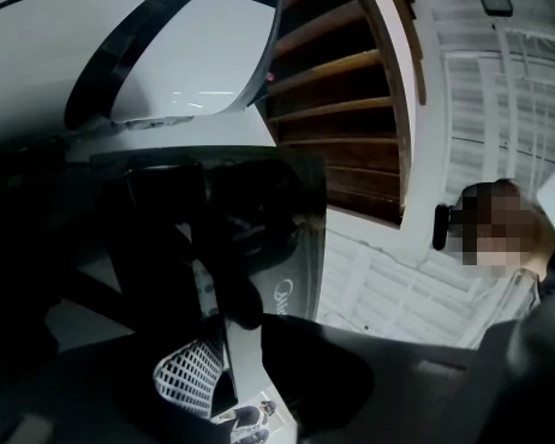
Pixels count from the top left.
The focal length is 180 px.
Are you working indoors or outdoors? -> Indoors, under a white ceiling
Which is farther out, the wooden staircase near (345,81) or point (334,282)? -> Point (334,282), it's more distant.
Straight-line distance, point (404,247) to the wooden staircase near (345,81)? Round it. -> I'd say 1.3 meters.
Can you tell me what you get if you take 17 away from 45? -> Taking 17 away from 45 leaves 28.
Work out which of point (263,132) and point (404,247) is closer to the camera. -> That would be point (404,247).
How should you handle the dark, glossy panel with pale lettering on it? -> Gently, without scratching its surface
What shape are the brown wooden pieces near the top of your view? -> Long, straight slats
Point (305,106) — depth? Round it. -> About 1.3 meters from the camera.
